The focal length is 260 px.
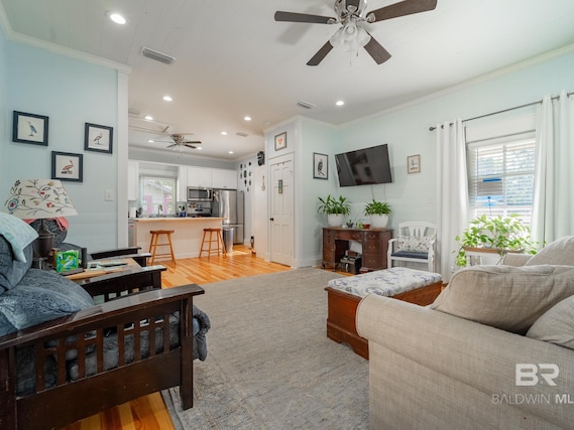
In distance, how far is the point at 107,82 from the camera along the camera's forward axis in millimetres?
3084

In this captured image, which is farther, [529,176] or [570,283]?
[529,176]

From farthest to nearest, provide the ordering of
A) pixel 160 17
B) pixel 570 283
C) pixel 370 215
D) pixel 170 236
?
pixel 170 236, pixel 370 215, pixel 160 17, pixel 570 283

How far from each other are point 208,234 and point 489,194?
17.9ft

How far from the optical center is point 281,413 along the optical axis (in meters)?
1.29

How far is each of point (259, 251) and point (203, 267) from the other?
5.11 ft

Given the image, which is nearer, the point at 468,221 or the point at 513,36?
the point at 513,36

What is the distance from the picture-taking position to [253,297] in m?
3.07

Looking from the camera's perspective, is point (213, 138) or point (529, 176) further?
point (213, 138)

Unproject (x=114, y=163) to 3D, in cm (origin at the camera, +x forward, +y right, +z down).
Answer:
(311, -201, -60)

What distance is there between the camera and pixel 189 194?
296 inches

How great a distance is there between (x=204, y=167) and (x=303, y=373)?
7.23 meters

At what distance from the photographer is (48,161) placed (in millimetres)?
2793

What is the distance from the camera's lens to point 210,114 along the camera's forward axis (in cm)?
464

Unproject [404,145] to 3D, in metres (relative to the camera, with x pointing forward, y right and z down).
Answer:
(4.20, 1.90, -1.13)

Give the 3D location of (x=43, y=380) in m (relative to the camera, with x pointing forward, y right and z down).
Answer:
(1.00, -0.90, 0.62)

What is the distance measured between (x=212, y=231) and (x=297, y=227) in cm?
232

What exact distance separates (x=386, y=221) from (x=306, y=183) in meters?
1.55

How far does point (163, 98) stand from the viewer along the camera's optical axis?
13.2 ft

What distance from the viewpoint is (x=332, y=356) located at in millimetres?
1796

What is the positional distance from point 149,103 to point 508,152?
5.13 metres

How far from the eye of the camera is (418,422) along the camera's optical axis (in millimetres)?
900

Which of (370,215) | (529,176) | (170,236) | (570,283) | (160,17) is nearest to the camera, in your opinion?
(570,283)
